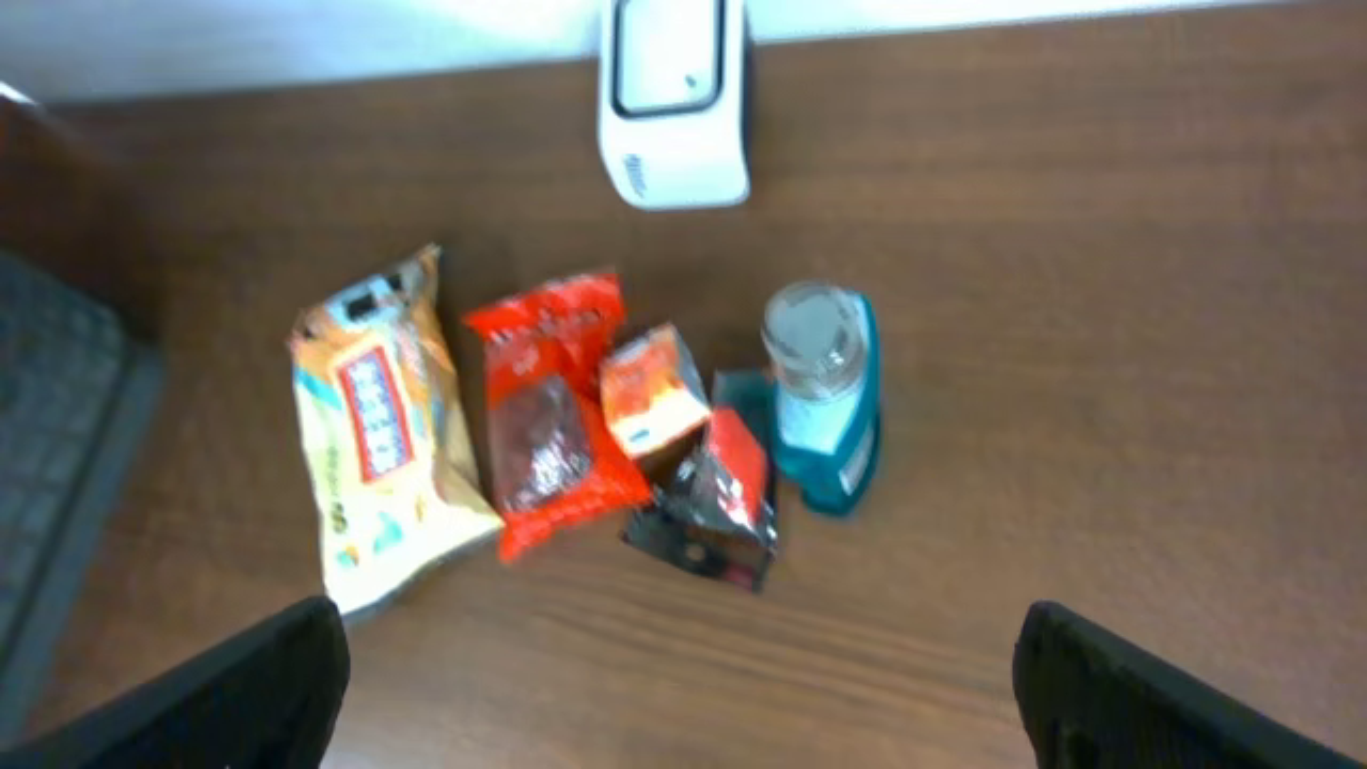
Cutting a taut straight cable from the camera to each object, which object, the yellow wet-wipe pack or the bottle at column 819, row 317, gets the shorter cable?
The bottle

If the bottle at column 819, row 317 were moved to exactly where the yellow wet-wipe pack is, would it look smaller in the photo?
Yes

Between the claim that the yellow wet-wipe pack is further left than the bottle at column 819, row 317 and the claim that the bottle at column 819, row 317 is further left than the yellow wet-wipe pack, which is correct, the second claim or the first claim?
The first claim

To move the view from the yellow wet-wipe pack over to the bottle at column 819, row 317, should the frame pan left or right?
Right

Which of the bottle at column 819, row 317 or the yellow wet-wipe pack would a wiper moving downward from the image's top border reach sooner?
The bottle

